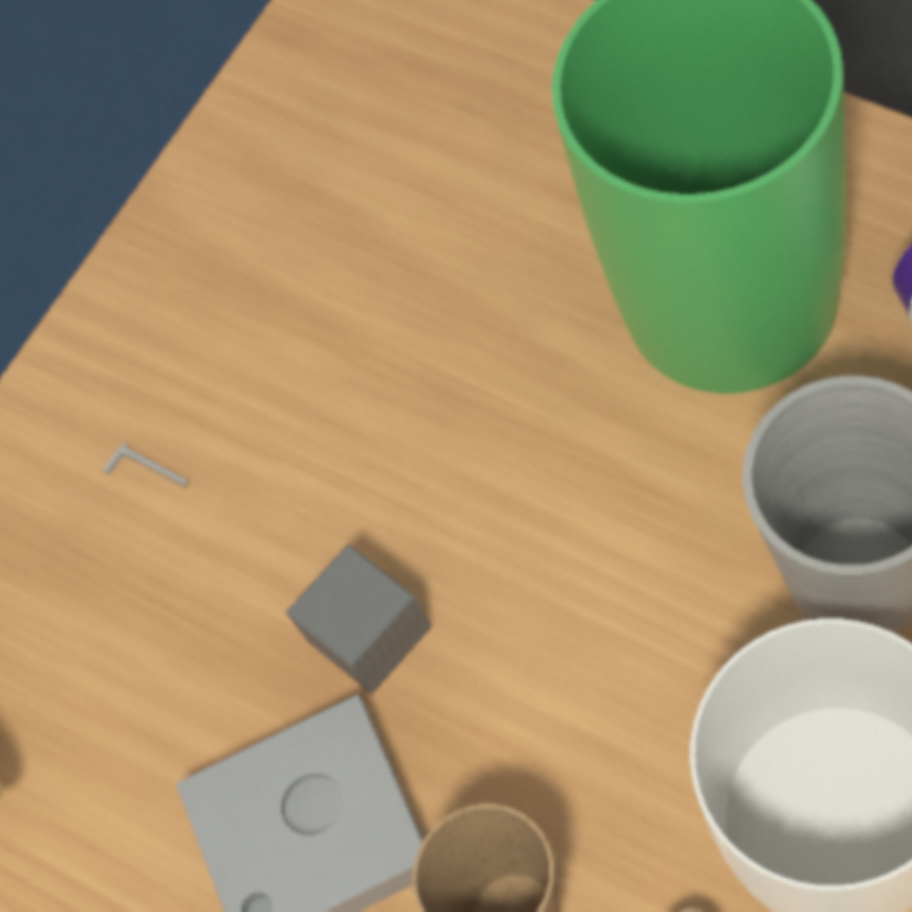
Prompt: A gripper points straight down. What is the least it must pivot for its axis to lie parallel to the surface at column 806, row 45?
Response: 0 degrees.

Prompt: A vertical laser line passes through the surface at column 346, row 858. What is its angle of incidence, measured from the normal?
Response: 0 degrees.

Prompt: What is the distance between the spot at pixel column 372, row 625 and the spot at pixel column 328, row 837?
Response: 7.5 centimetres.

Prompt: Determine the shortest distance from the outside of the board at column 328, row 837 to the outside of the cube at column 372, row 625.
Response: 0.5 centimetres.

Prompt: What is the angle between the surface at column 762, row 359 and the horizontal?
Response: 86 degrees.

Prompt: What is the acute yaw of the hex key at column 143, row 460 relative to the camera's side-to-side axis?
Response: 33 degrees.

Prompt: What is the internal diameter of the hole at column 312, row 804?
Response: 2.2 centimetres.

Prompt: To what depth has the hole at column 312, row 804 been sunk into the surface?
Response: 0.5 centimetres.

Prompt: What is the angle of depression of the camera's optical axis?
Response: 62 degrees.

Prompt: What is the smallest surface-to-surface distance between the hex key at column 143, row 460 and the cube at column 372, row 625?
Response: 8.3 centimetres.

